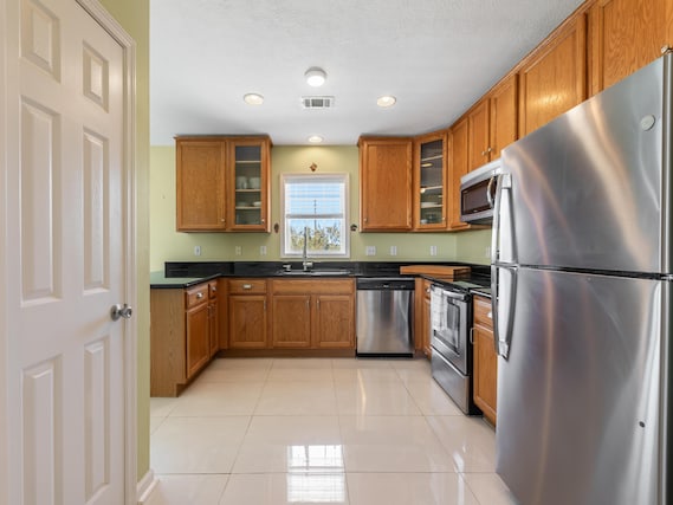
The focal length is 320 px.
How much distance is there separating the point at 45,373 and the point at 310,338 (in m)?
2.61

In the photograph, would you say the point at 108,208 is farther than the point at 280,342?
No

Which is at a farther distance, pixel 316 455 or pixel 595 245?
pixel 316 455

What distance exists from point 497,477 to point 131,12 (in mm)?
2834

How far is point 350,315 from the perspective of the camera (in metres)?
3.44

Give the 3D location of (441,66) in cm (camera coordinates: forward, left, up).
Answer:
(230, -73, 131)

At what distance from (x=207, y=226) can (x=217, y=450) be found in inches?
94.2

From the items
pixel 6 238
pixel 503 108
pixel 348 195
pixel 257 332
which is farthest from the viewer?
pixel 348 195

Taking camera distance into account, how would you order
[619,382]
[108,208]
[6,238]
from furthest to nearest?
1. [108,208]
2. [619,382]
3. [6,238]

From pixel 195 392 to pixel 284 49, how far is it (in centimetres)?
264

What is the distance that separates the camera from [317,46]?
6.63ft

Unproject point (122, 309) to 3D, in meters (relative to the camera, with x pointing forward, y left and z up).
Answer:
(1.28, 0.89, -0.23)

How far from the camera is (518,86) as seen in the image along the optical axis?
2.28 meters

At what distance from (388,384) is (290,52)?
8.68 feet

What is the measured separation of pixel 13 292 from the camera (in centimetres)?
83

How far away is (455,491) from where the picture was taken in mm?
1589

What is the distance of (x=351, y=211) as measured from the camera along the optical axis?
403 centimetres

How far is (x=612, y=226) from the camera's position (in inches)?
39.4

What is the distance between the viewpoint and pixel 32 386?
0.89m

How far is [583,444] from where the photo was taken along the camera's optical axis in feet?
3.61

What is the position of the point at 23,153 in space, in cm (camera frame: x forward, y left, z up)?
(87, 89, 28)

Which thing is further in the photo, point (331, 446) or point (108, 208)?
point (331, 446)

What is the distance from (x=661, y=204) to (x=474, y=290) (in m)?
1.45
